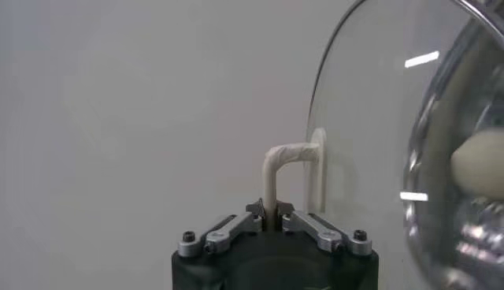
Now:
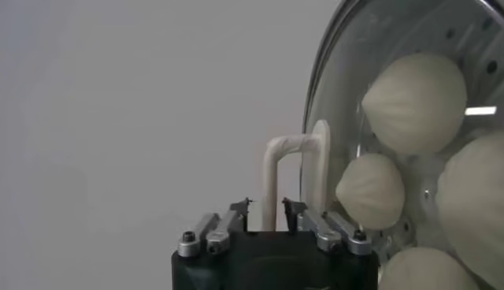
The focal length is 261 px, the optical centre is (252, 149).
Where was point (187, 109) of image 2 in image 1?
[297, 99]
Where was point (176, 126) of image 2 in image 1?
[284, 111]
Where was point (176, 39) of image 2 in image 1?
[301, 43]
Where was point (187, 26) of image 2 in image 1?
[313, 34]
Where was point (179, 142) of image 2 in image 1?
[285, 124]
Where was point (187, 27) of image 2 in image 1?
[313, 36]
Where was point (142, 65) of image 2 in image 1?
[269, 59]
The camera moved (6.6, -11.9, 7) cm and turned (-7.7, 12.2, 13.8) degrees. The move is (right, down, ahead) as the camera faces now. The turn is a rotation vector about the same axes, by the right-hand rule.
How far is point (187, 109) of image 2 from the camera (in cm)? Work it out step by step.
Match in image 1: (297, 99)
Lens distortion: small
With the camera's turn undone = (297, 99) rotated by (7.7, -12.2, -13.8) degrees = (224, 59)
Disparity in y = 59 - 109 = -50 px
Pixels from centre = 59 - 149 = -90 px
Depth = (focal length · move down - pixels from centre · move ahead) / disparity = (261 · (-11.9) - (-90) · 7) / (-50) = (-3105.9 - (-630)) / (-50) = -2475.9 / (-50) = 49.5 cm
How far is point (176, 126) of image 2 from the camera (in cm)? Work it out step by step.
Match in image 1: (284, 111)
Lens distortion: small
With the camera's turn undone = (284, 111) rotated by (7.7, -12.2, -13.8) degrees = (214, 74)
Disparity in y = 74 - 126 = -52 px
Pixels from centre = 74 - 149 = -75 px
Depth = (focal length · move down - pixels from centre · move ahead) / disparity = (261 · (-11.9) - (-75) · 7) / (-52) = (-3105.9 - (-525)) / (-52) = -2580.9 / (-52) = 49.6 cm
